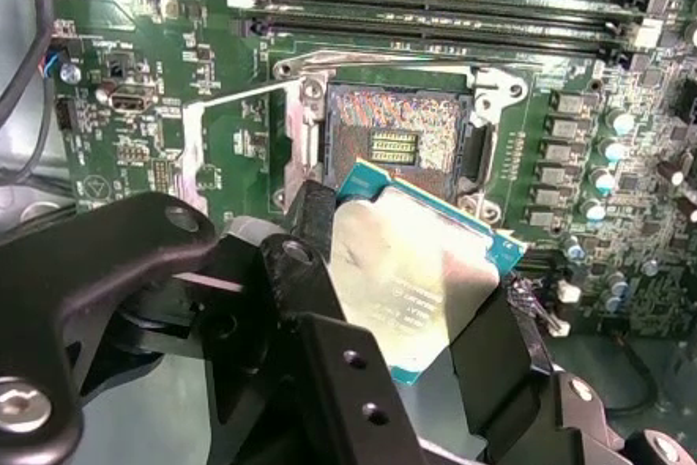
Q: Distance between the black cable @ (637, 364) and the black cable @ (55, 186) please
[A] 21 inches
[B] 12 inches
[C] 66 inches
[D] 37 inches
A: [B] 12 inches
